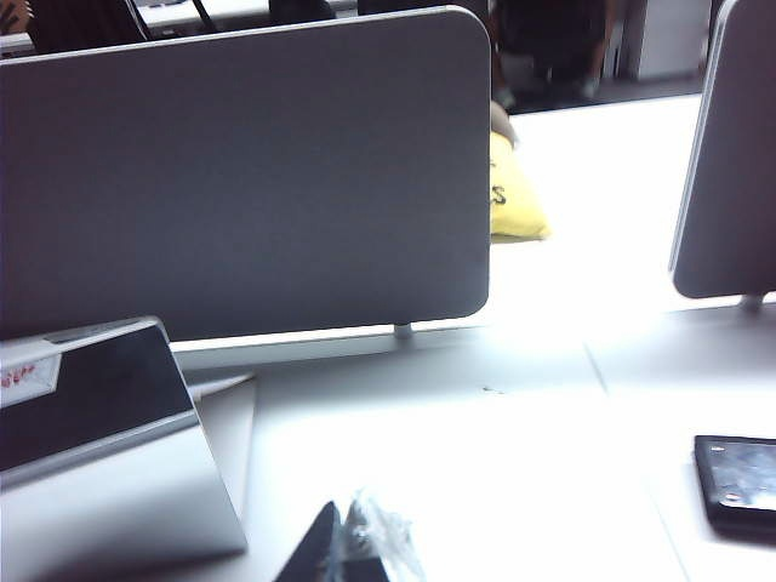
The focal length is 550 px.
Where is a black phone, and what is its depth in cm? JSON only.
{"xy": [739, 481], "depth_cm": 43.3}
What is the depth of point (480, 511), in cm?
46.2
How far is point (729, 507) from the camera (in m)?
0.419
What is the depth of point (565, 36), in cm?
321.0
